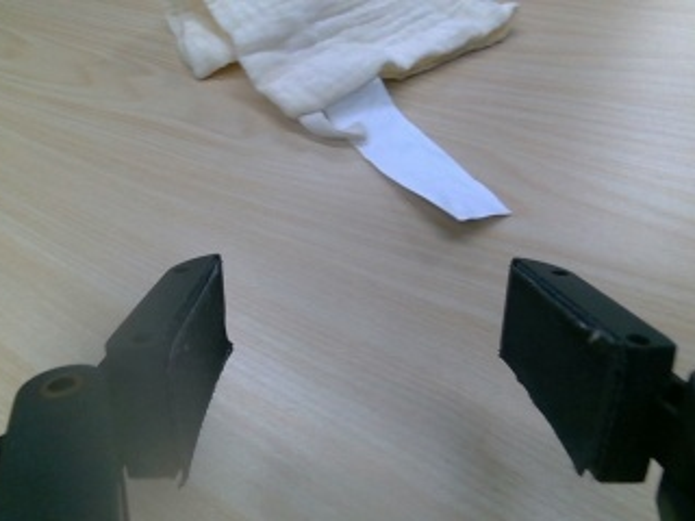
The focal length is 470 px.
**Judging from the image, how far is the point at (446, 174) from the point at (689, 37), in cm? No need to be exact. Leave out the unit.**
16

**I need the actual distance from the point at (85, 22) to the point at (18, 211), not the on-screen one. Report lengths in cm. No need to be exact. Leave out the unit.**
18

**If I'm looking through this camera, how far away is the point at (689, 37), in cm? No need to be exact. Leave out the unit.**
24

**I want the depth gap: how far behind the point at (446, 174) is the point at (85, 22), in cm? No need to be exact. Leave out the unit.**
12

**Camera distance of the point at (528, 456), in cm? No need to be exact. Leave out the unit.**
12

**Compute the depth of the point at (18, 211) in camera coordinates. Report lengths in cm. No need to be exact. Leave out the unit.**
19

